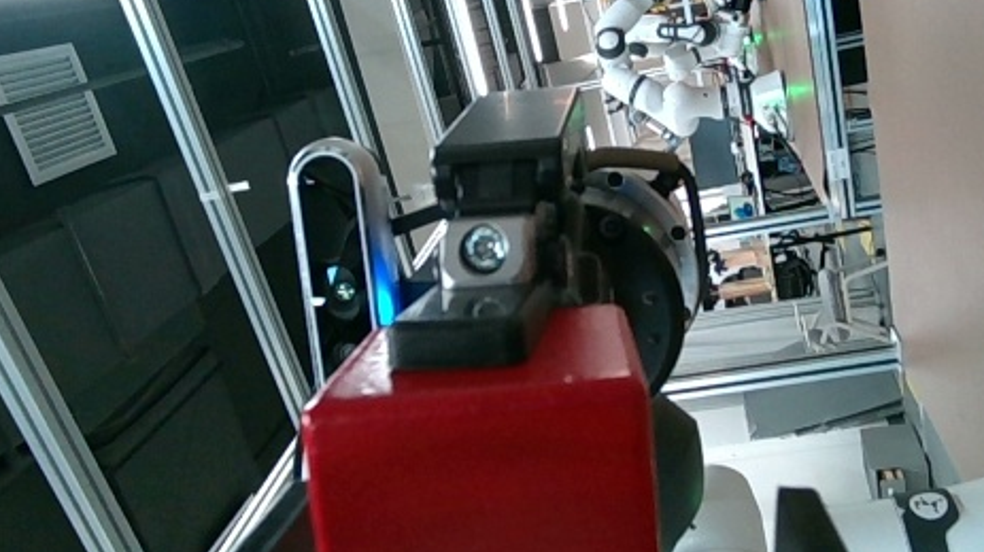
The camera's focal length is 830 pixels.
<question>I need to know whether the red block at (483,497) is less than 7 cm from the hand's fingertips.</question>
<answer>yes</answer>
